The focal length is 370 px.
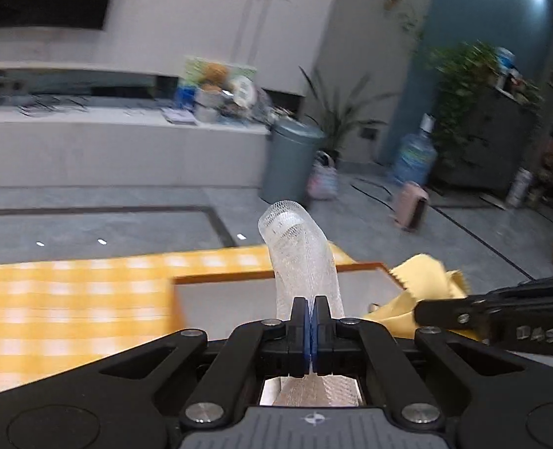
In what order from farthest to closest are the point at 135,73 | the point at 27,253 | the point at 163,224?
the point at 135,73 → the point at 163,224 → the point at 27,253

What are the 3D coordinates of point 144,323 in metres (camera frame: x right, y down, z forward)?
(-0.171, 0.125, 0.441)

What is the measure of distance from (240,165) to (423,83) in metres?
1.464

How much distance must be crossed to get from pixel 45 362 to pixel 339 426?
1.345 feet

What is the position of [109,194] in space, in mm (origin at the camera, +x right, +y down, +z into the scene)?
(-735, -127, 1508)

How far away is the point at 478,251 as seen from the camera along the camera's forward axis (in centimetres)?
190.4

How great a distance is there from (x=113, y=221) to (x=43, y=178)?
1.416ft

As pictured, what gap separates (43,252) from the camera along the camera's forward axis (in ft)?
3.529

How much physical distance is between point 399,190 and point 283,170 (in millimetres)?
1101

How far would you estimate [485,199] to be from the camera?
9.593 ft

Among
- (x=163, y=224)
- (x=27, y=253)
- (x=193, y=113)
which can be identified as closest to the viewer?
(x=27, y=253)

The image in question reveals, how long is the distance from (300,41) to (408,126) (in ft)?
3.610

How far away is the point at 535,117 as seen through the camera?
268.7 centimetres

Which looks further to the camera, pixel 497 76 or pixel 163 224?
pixel 497 76

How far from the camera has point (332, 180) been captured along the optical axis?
1.981m

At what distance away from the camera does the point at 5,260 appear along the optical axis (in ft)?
3.215

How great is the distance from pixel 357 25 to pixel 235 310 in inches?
79.55

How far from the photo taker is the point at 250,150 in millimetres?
1789

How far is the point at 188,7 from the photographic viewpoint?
1.492 metres

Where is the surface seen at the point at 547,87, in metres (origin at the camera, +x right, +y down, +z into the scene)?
(2.926, -1.507, 3.035)

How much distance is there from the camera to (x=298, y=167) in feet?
5.581

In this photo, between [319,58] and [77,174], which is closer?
[77,174]
